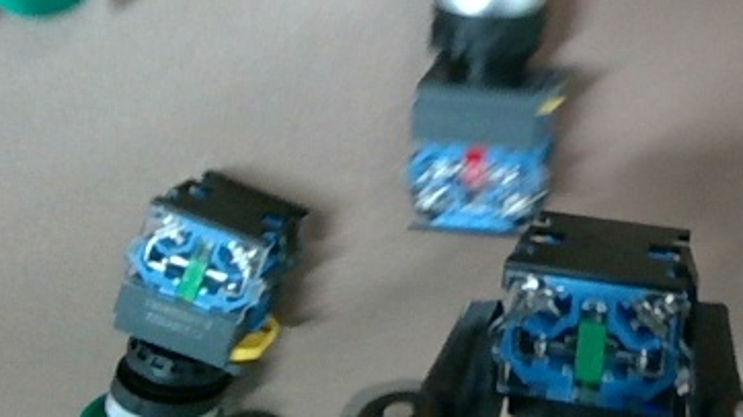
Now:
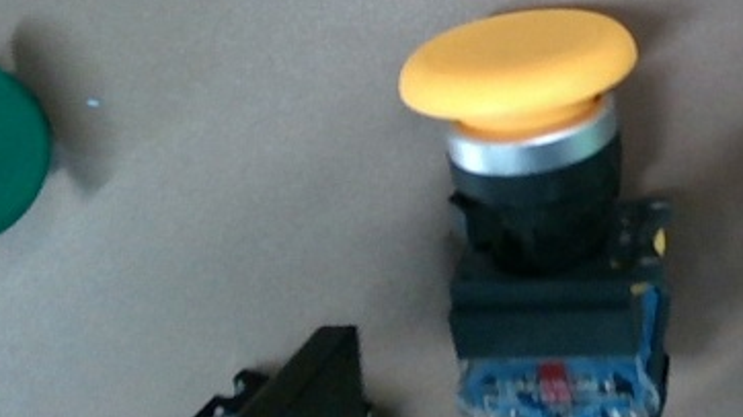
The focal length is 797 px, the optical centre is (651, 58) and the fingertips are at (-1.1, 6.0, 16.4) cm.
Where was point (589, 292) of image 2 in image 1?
[511, 101]
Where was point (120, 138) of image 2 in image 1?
out of view
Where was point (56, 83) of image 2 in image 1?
out of view
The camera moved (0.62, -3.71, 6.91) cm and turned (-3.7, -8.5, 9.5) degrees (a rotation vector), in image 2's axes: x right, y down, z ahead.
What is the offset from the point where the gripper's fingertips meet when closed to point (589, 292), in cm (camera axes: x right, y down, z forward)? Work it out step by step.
Same point in image 1: (511, 101)
Lens distortion: small
With the camera's turn undone = (511, 101) rotated by (3.7, 8.5, -9.5) degrees = (635, 62)
Parallax in y = 62 - 292 = -230 px
Pixels from centre = 62 - 58 = 4 px
Depth = (focal length * move down - pixels from centre * move ahead) / parallax = (797 * (-3.71) - 4 * 6.91) / (-230) = (-2956.87 - 27.64) / (-230) = -2984.51 / (-230) = 13.0 cm
Right of the camera = (x - centre x) * depth / focal length = (589 - 651) * 13.0 / 797 = -1.0 cm
Down from the camera = (y - centre y) * depth / focal length = (292 - 58) * 13.0 / 797 = 3.8 cm
From the fingertips = (right, down, depth) - fingertips = (-1.0, 3.8, 13.0) - (-1.1, 6.0, 16.4) = (0.1, -2.2, -3.4) cm
Between the fingers? no
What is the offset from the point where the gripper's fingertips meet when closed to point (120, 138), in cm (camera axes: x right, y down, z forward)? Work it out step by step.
Same point in image 1: out of view, so can't triangulate
Estimated depth ≈ 16.9 cm
Right of the camera = (x - centre x) * depth / focal length = (120 - 651) * 16.9 / 797 = -11.3 cm
Down from the camera = (y - centre y) * depth / focal length = (138 - 58) * 16.9 / 797 = 1.7 cm
From the fingertips = (right, down, depth) - fingertips = (-11.3, 1.7, 16.9) - (-1.1, 6.0, 16.4) = (-10.2, -4.3, 0.5) cm
Between the fingers? no
